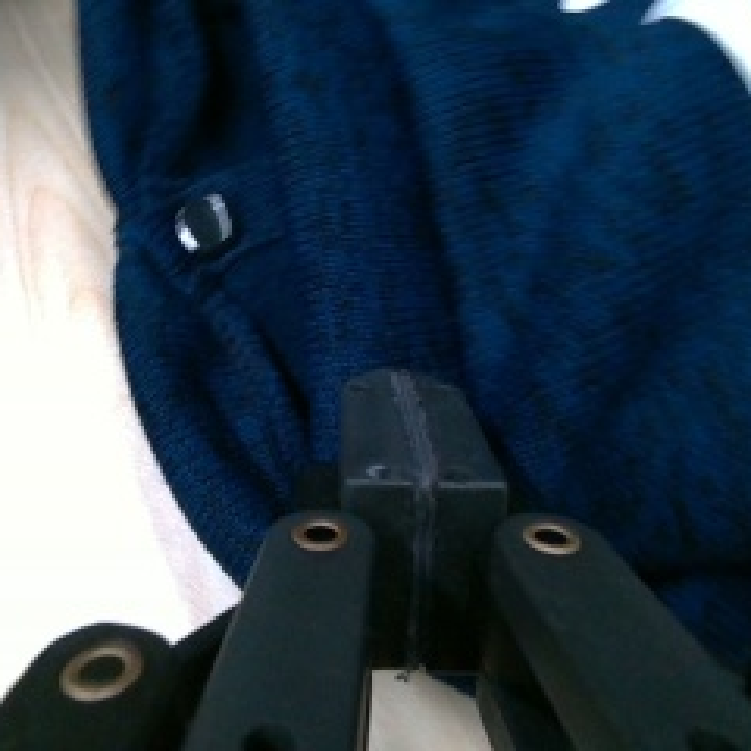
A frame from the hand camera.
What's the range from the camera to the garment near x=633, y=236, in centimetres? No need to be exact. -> about 14 cm
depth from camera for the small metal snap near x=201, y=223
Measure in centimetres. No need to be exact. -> about 17 cm
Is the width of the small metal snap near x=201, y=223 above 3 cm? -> no
